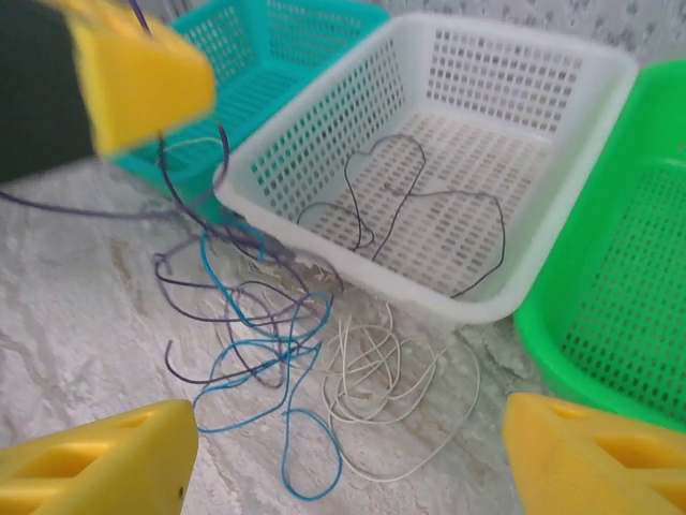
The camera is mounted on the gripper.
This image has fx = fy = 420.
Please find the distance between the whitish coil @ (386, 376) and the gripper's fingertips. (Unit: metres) approx. 0.259 m
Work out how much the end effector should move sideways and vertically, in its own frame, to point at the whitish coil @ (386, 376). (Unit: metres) right: 0.034 m and down: 0.161 m
